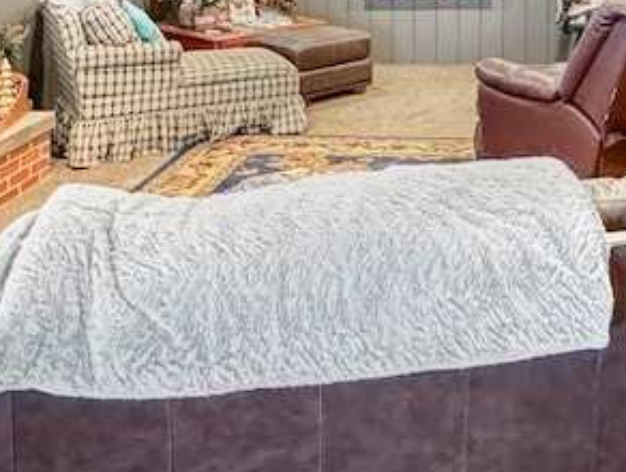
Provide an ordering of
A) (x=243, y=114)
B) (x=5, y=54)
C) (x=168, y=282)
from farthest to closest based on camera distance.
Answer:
(x=243, y=114)
(x=5, y=54)
(x=168, y=282)

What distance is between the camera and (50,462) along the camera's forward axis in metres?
1.82

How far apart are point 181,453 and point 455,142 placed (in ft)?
16.0

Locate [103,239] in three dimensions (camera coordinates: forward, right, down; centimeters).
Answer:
(176, -29, 0)

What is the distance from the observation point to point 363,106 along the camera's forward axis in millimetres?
7661

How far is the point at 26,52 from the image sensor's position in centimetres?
649

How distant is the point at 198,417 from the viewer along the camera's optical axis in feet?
6.04

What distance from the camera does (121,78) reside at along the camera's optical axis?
245 inches

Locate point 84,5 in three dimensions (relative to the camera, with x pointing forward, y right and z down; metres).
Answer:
(6.53, -1.19, -1.21)

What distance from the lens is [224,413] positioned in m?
1.85

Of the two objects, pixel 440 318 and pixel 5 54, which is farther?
pixel 5 54

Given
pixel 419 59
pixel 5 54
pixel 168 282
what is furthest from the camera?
pixel 419 59

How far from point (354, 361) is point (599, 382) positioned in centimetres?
42

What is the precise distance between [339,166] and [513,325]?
417 cm

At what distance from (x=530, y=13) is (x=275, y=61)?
2.89 metres

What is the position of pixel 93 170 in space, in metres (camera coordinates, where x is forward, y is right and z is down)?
(6.08, -1.07, -0.32)

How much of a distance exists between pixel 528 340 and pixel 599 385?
0.19m

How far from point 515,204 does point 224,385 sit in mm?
516

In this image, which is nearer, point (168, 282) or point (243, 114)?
point (168, 282)

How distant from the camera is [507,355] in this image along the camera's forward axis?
6.20 feet

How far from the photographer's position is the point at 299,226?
183 cm

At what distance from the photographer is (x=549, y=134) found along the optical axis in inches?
197

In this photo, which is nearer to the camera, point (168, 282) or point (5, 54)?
point (168, 282)
